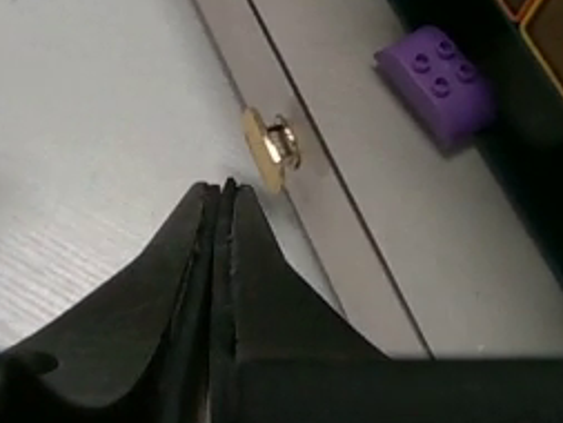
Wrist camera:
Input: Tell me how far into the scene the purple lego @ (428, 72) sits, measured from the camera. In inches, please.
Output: 17 in
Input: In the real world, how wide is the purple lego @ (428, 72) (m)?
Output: 0.04 m
